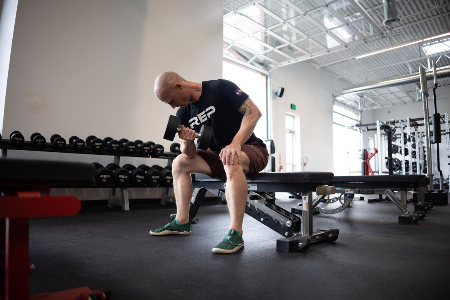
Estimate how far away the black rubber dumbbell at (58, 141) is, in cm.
314.1
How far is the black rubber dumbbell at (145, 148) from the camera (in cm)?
375.6
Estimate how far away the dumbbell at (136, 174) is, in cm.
349.2
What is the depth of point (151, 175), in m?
3.627
